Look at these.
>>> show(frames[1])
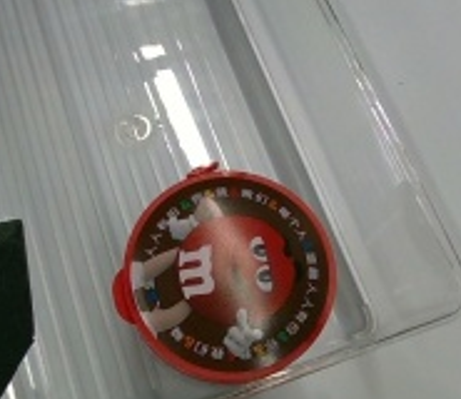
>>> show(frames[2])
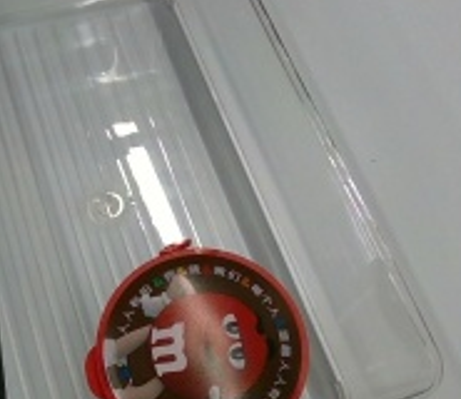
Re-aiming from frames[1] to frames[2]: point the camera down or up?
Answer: Up.
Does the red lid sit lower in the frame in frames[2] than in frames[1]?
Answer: Yes.
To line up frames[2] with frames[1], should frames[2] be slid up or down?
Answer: Up.
